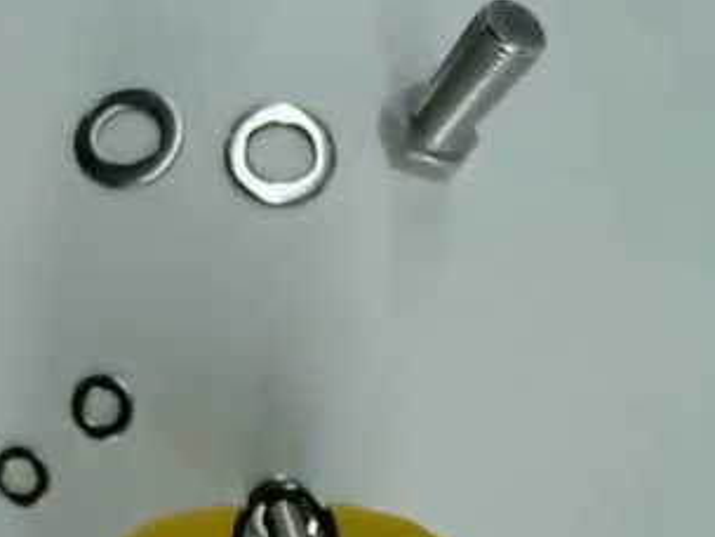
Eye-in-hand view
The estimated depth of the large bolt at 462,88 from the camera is 130 millimeters.
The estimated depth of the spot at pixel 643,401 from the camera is 174 millimeters.
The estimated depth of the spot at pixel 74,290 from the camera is 130 millimeters.
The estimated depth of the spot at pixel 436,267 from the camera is 161 millimeters.
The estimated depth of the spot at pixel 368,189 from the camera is 161 millimeters.
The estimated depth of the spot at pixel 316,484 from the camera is 136 millimeters.
